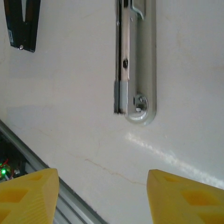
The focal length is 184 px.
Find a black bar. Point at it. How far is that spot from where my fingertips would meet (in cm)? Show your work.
Where the fingertips would meet: pixel (103, 177), depth ≈ 9.4 cm
Black bar: pixel (23, 23), depth ≈ 30.0 cm
Forward = object depth − fingertip depth = 30.0 − 9.4 = 20.6 cm
Right of the fingertips ≈ -12.9 cm
Down from the fingertips ≈ -17.9 cm
Total distance = √(forward² + right² + down²) = √(20.6² + (-12.9)² + (-17.9)²) = 30.2 cm
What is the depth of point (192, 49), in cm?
15.5
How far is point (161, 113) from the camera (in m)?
0.179
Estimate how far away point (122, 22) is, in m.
0.167
